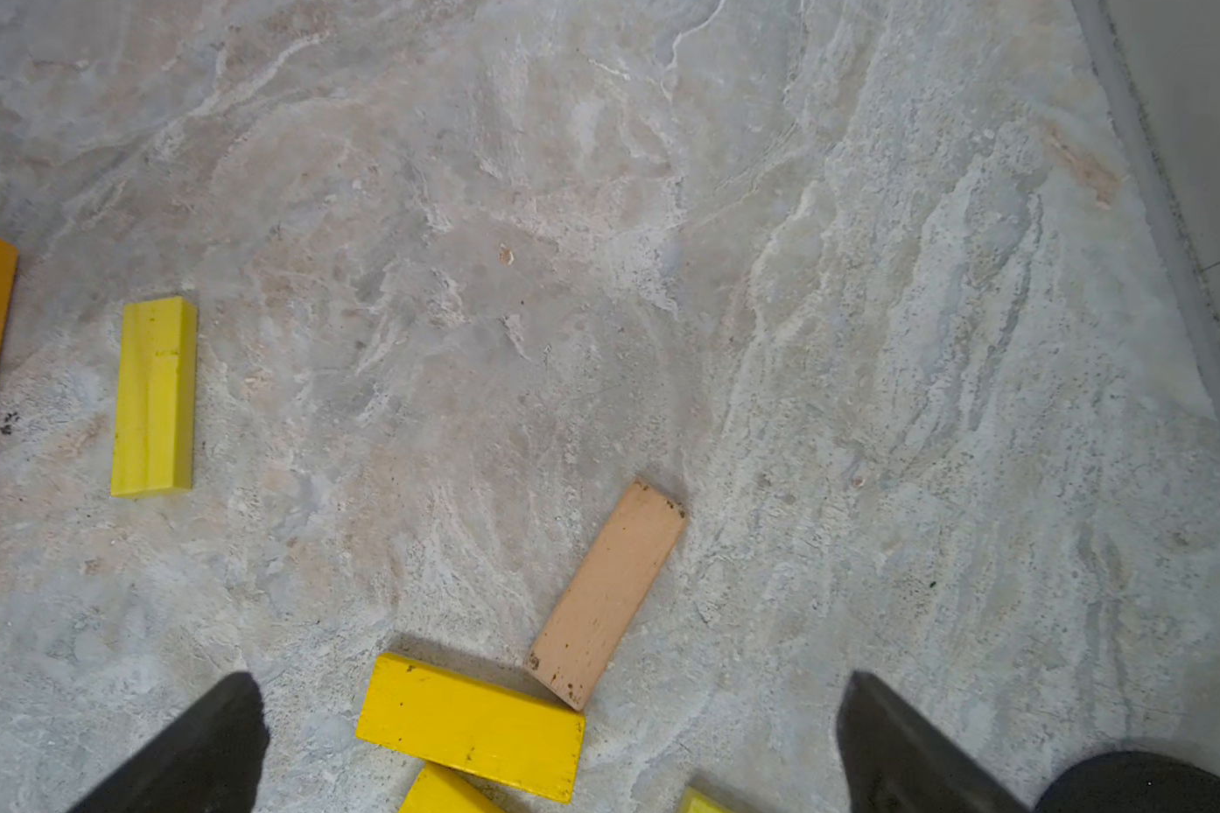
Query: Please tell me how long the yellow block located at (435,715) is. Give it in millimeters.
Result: About 91 millimeters
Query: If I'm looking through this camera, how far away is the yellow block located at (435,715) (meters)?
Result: About 0.244 meters
